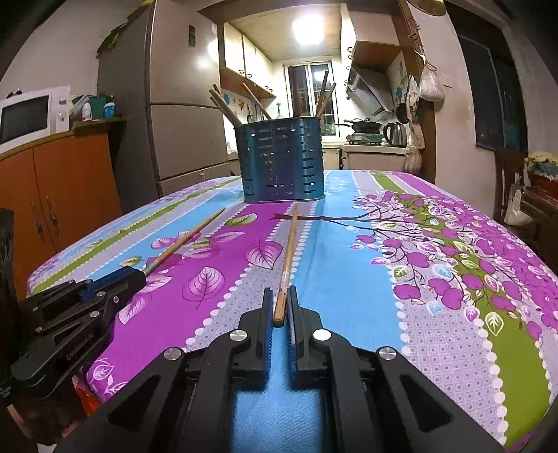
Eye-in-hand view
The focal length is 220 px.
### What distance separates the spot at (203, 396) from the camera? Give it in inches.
1.8

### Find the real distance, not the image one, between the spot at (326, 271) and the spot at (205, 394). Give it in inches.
5.0

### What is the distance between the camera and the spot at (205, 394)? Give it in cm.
4.6

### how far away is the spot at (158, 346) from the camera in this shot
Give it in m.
0.101

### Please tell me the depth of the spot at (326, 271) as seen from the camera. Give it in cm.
15.9

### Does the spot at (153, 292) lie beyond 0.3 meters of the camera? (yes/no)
No

